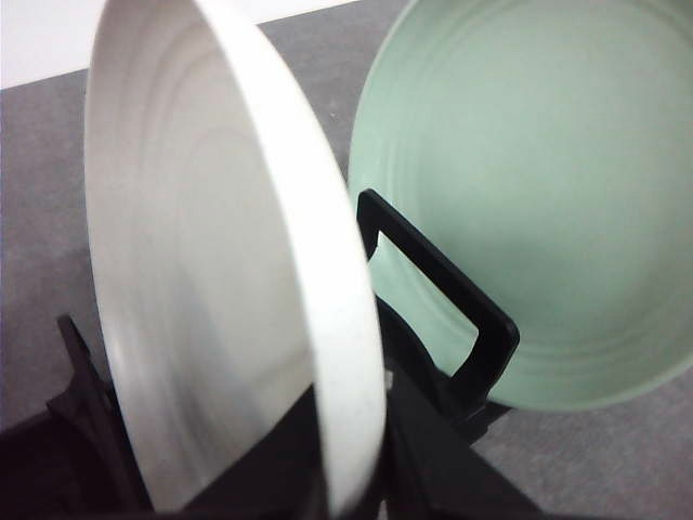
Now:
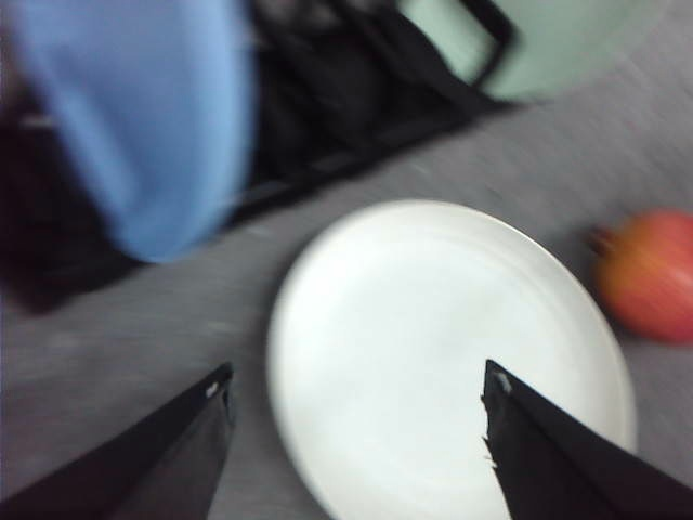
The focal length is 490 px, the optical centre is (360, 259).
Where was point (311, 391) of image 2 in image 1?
out of view
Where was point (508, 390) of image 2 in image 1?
on the gripper
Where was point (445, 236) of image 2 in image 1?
out of view
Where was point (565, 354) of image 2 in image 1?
out of view
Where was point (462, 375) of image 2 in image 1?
out of view
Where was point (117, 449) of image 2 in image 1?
on the gripper
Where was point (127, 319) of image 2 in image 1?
out of view
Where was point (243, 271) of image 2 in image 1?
out of view
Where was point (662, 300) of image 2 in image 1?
out of view
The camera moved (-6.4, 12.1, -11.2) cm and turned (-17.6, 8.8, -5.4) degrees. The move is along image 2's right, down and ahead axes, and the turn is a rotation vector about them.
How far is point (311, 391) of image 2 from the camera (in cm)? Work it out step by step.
Match in image 1: out of view, so can't triangulate
Depth by eye ≈ 27.3 cm
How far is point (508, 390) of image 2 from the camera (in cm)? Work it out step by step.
Match in image 1: it moves with the camera, so can't triangulate
Depth by eye ≈ 10.9 cm
